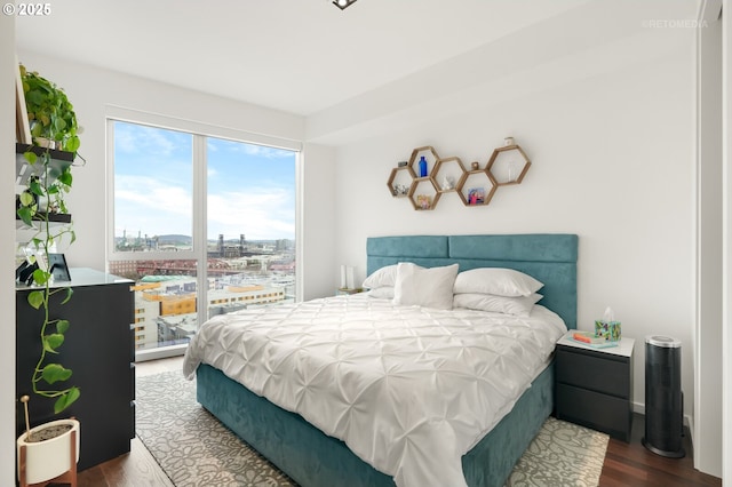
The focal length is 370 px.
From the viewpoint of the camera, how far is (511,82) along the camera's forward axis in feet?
9.71

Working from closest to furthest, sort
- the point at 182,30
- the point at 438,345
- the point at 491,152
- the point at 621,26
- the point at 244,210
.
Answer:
the point at 438,345, the point at 621,26, the point at 182,30, the point at 491,152, the point at 244,210

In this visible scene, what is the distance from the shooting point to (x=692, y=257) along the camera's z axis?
2.41m

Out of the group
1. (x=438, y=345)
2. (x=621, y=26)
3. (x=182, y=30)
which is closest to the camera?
(x=438, y=345)

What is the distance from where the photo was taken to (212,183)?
4.27 meters

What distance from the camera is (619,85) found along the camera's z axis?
2.75 metres

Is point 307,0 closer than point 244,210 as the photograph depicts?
Yes

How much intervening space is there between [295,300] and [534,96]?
11.8 ft

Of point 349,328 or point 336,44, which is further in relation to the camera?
point 336,44

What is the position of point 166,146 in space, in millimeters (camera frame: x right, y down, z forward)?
(-2161, -1047, 3959)

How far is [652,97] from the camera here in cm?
262

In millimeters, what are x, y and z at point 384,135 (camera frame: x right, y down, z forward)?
(228, -1308, 4426)

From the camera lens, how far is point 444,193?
3.86m

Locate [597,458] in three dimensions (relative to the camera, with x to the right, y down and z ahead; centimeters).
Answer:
(132, 122, 208)

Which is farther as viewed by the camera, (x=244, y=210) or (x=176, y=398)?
(x=244, y=210)

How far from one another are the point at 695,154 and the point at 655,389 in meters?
1.37

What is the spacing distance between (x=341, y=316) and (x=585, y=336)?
1.73 metres

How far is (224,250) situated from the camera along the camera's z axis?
435 cm

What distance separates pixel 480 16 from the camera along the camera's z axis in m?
2.56

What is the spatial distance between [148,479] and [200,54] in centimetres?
309

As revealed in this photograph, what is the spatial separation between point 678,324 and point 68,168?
3.74m

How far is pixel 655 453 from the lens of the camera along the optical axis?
7.00ft

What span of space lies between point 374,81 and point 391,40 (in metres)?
0.80
